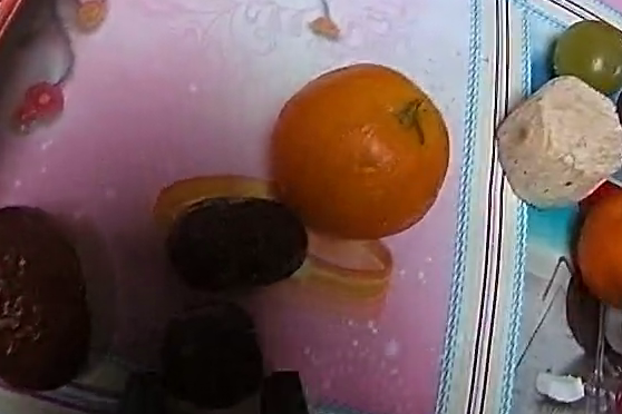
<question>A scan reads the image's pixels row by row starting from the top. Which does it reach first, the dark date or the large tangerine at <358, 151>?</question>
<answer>the large tangerine</answer>
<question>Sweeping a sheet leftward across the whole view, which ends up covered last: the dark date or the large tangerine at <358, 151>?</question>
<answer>the dark date</answer>
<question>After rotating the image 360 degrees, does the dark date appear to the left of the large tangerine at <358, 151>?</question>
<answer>yes</answer>
